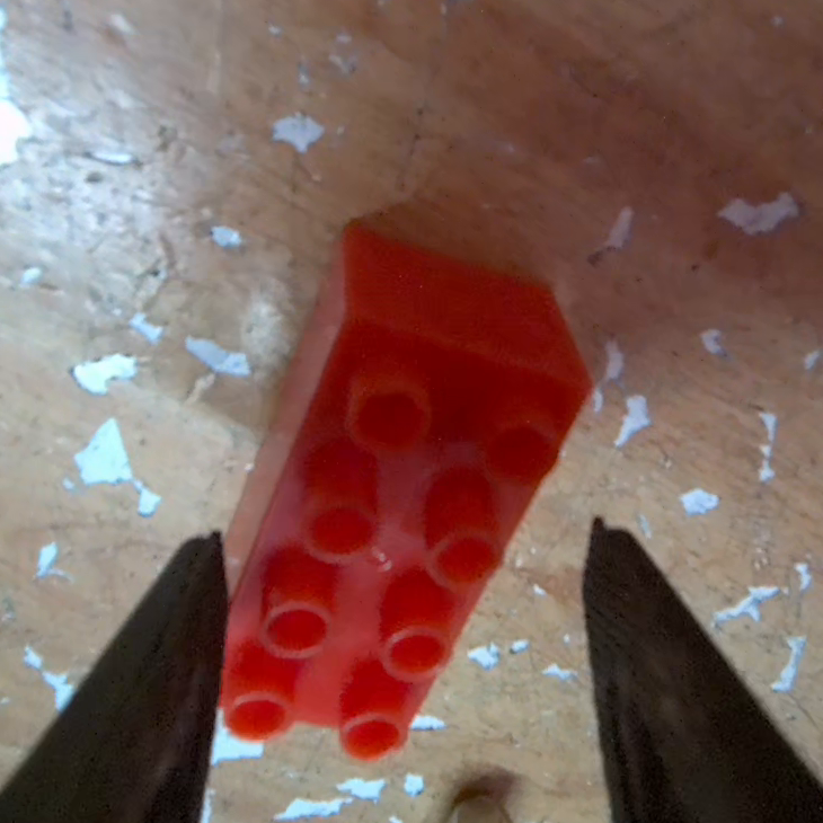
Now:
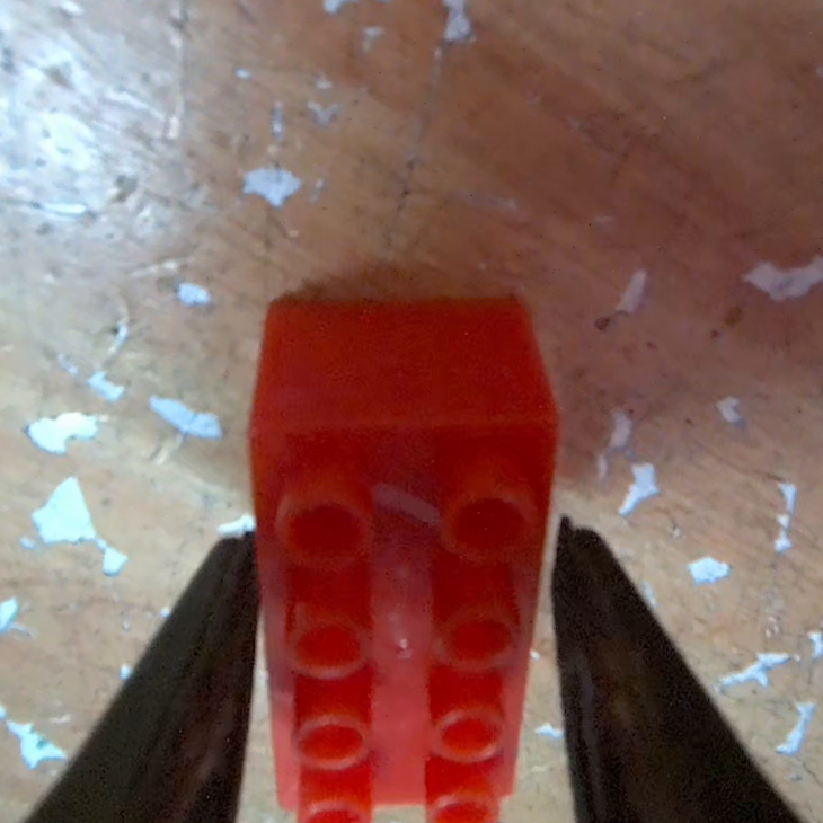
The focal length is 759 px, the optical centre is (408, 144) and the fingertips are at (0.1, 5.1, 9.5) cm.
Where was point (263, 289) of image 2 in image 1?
[289, 231]
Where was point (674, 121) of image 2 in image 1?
[651, 68]
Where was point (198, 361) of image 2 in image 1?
[231, 302]
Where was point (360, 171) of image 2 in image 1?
[376, 119]
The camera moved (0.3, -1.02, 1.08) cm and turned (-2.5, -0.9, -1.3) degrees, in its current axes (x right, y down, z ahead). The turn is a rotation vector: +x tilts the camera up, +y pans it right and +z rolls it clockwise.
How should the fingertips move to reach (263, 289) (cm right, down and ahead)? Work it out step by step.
In image 1: (289, 231)
Lens distortion: small
Without the rotation = (289, 231) rotated by (2.5, 0.9, 1.3) degrees = (300, 195)
Shift in y = 195 - 289 = -94 px
Pixels from centre = 195 - 144 = 51 px
Depth = (focal length * move down - pixels from centre * move ahead) / shift = (759 * (-1.02) - 51 * 1.08) / (-94) = (-774.18 - 55.08) / (-94) = -829.26 / (-94) = 8.8 cm
Right of the camera = (x - centre x) * depth / focal length = (263 - 408) * 8.8 / 759 = -1.7 cm
Down from the camera = (y - centre y) * depth / focal length = (289 - 144) * 8.8 / 759 = 1.7 cm
From the fingertips = (right, down, depth) - fingertips = (-1.7, 1.7, 8.8) - (0.1, 5.1, 9.5) = (-1.8, -3.4, -0.7) cm
Between the fingers? no
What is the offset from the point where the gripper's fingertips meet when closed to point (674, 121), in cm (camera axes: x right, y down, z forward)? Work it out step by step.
In image 1: (651, 68)
Lens distortion: small
Without the rotation = (651, 68) rotated by (2.5, 0.9, 1.3) degrees = (668, 40)
Shift in y = 40 - 121 = -81 px
Pixels from centre = 40 - 144 = -104 px
Depth = (focal length * move down - pixels from centre * move ahead) / shift = (759 * (-1.02) - (-104) * 1.08) / (-81) = (-774.18 - (-112.32)) / (-81) = -661.86 / (-81) = 8.2 cm
Right of the camera = (x - centre x) * depth / focal length = (674 - 408) * 8.2 / 759 = 2.9 cm
Down from the camera = (y - centre y) * depth / focal length = (121 - 144) * 8.2 / 759 = -0.2 cm
From the fingertips = (right, down, depth) - fingertips = (2.9, -0.2, 8.2) - (0.1, 5.1, 9.5) = (2.8, -5.3, -1.3) cm
Between the fingers? no
